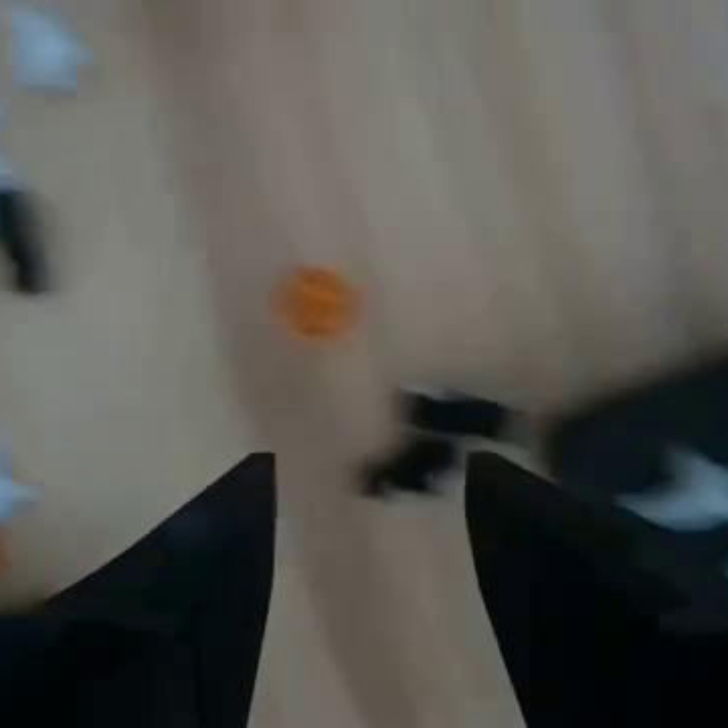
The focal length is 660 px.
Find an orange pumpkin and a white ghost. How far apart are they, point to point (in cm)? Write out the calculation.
Orange pumpkin: pixel (318, 300), depth ≈ 21.6 cm
White ghost: pixel (700, 502), depth ≈ 21.3 cm
Gap across the image ≈ 14.1 cm
Depth gap = 21.6 - 21.3 = 0.3 cm
Total distance = √(gap across the image² + depth gap²) = √(14.1² + 0.3²) = 14.1 cm
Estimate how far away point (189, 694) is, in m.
0.060
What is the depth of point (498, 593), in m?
0.092
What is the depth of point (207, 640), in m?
0.065
